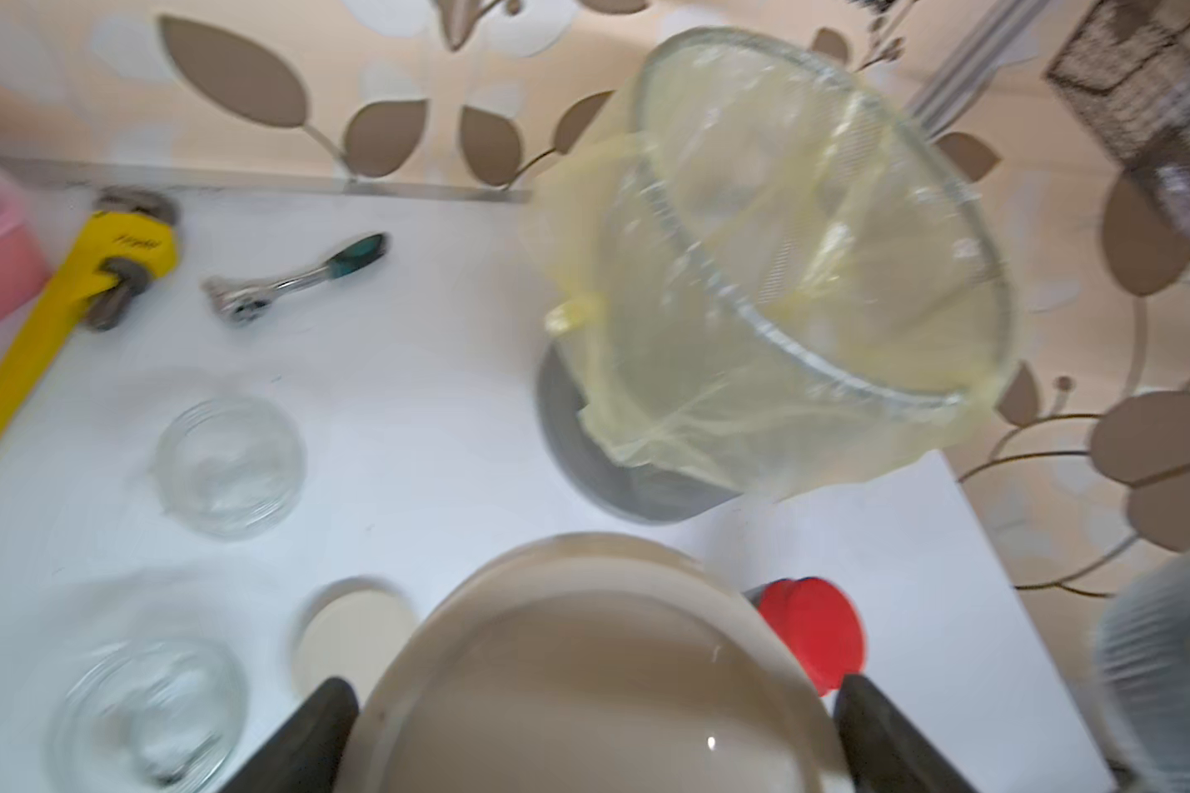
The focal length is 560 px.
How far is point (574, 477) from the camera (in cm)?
48.1
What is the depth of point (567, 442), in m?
0.470
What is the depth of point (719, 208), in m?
0.452
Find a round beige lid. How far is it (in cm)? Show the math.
Pixel: (595, 735)
Endpoints: (361, 712), (825, 712)
Apparent size = 825 - 361 = 464 px
Actual size ≈ 8.0 cm
Depth = focal length · actual size / apparent size = 560 · 8.0 / 464 = 9.7 cm
